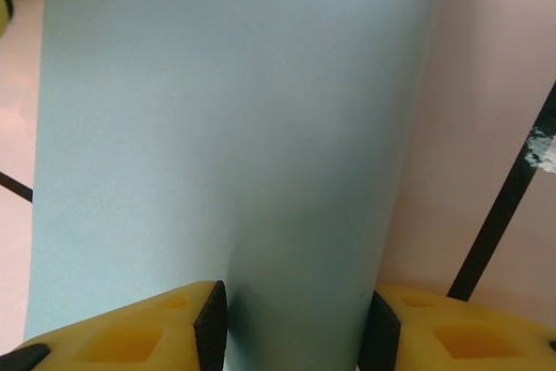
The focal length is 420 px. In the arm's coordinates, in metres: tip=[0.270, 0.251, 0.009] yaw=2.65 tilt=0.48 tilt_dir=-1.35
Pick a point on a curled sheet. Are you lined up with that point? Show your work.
Curled sheet: at (236, 34)
Spot straight below the gripper: (296, 301)
Gap right in the image ~ -0.011 m
Gap up in the image ~ 0.058 m
Image right, in the arm's axes = (cos(yaw), sin(yaw)) = (cos(2.65), sin(2.65)) = (-0.882, 0.472)
Image up, in the arm's axes = (-sin(yaw), cos(yaw)) = (-0.472, -0.882)
Move = gap right * image right + gap up * image up = -0.011 * (-0.882, 0.472) + 0.058 * (-0.472, -0.882) = (-0.018, -0.056) m
Target = tip + move = (0.270, 0.251) + (-0.018, -0.056) = (0.252, 0.195) m
Length of the move = sqrt((-0.018)**2 + (-0.056)**2) = 0.059 m
Lined up (within 0.02 m)? 0.059 >= 0.02, so no
